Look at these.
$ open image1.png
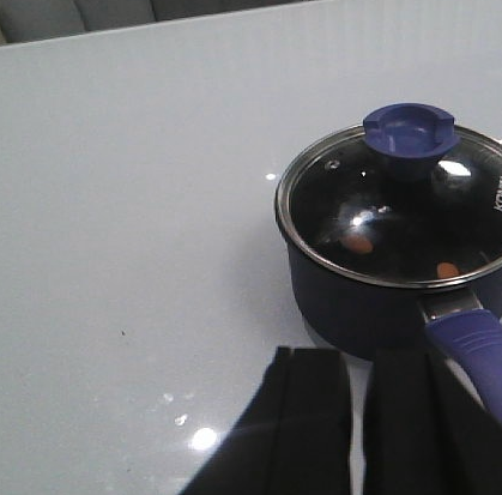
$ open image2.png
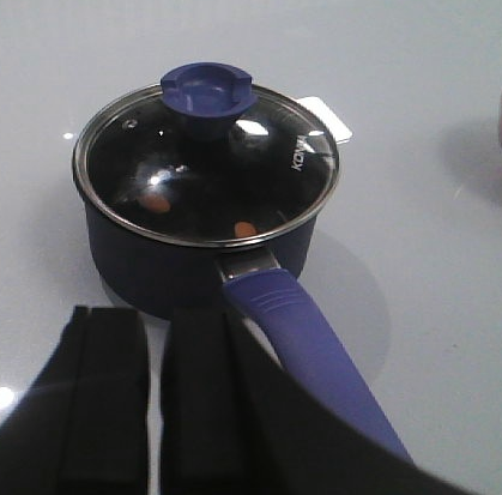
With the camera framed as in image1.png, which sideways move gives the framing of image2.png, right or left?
right

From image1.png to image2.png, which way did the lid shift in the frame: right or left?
left

